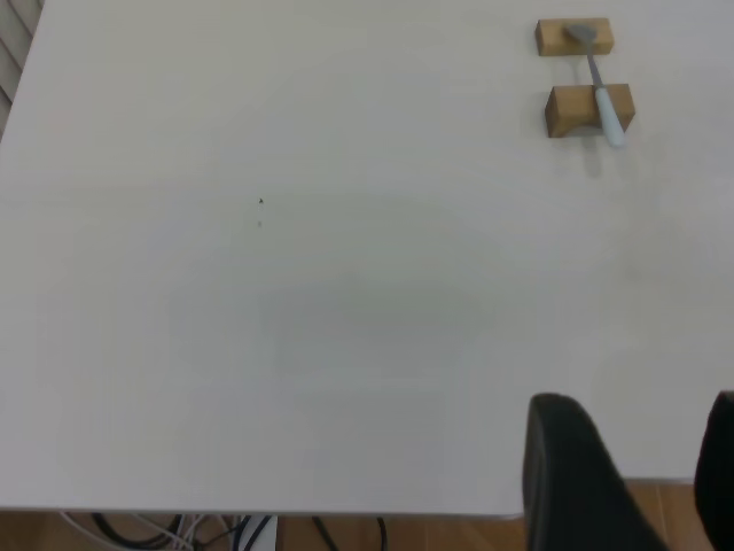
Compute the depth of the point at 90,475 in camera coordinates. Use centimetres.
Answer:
45.7 centimetres
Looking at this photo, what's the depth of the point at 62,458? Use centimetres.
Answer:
46.2 centimetres
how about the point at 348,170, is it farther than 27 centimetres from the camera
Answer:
yes
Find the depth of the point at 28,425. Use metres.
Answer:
0.472 metres
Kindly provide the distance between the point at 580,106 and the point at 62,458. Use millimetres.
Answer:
450 millimetres
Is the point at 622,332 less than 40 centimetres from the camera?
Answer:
no
